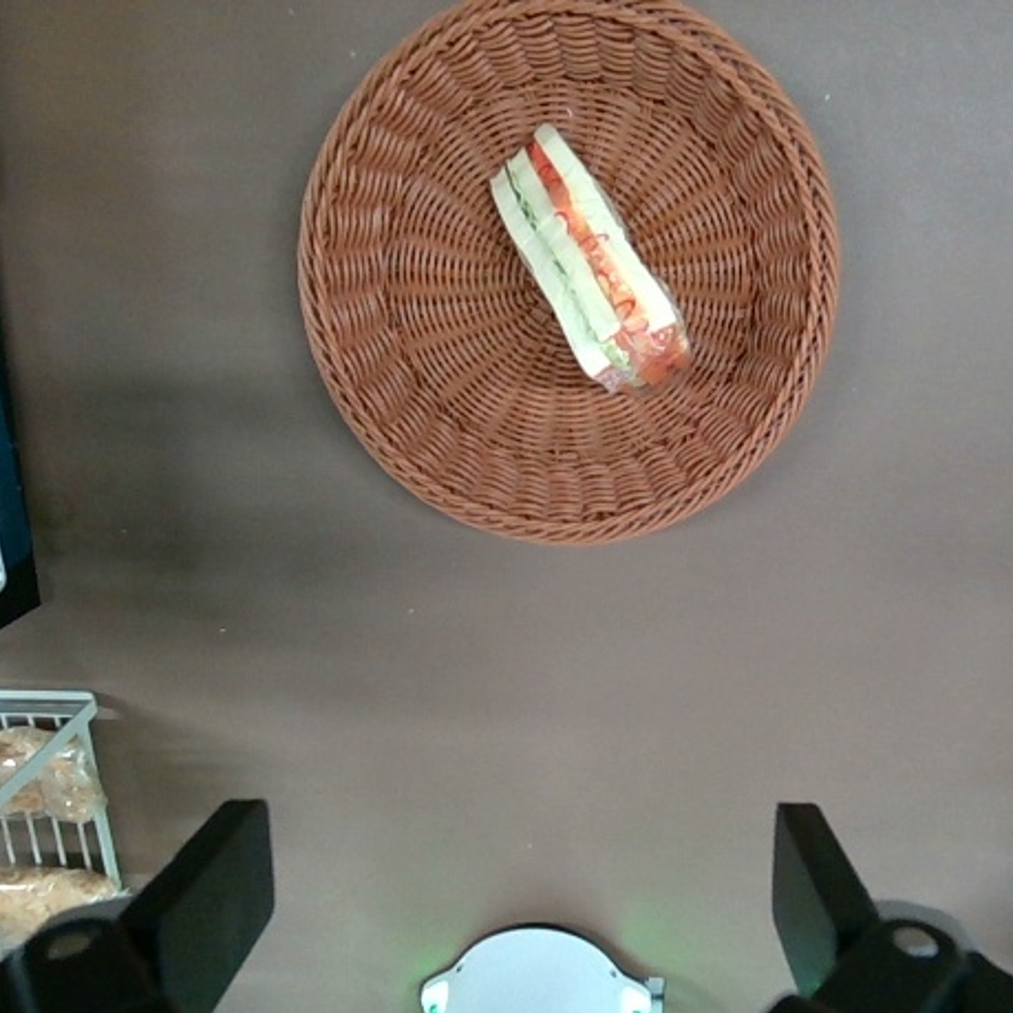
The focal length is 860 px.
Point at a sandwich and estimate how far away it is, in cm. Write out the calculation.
Location: (588, 261)
Opposite edges: (542, 289), (627, 238)
Size in pixels = √((627 − 542)² + (289 − 238)²) = 99 px
Real size ≈ 4.9 cm
Depth = focal length × real size ÷ size in pixels = 860 × 4.9 ÷ 99 = 42.6 cm
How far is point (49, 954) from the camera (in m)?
0.102
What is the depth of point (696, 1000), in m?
0.715
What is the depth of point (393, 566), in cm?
58.2
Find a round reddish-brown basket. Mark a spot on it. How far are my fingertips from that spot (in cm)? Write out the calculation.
Where the fingertips would meet: pixel (529, 815), depth ≈ 16.3 cm
Round reddish-brown basket: pixel (411, 332), depth ≈ 51.6 cm
Forward = object depth − fingertip depth = 51.6 − 16.3 = 35.3 cm
Right of the fingertips ≈ -9.7 cm
Down from the fingertips ≈ -17.9 cm
Distance = √(forward² + right² + down²) = √(35.3² + (-9.7)² + (-17.9)²) = 40.8 cm
